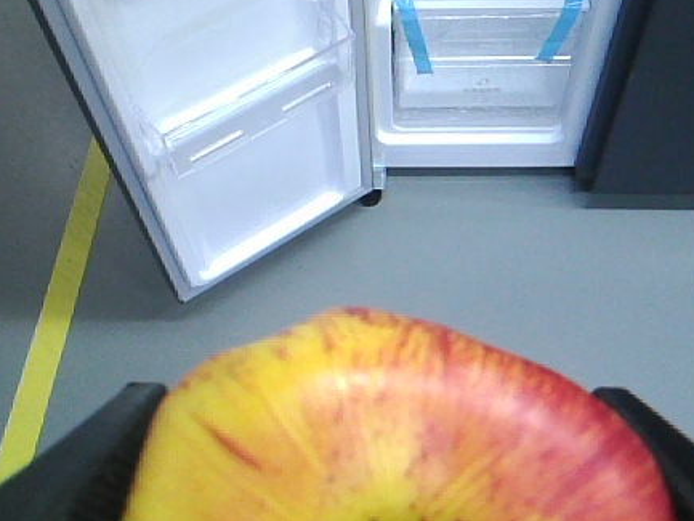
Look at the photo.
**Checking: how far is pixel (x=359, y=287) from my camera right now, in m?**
Maybe 1.345 m.

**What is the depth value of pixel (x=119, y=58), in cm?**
That's 87.0 cm.

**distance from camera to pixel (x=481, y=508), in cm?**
Somewhere near 8.6 cm.

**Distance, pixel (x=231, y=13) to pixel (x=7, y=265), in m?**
They're about 0.736 m apart.

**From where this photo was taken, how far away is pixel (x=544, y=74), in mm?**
I'd estimate 1296 mm.

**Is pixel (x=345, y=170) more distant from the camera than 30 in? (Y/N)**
Y

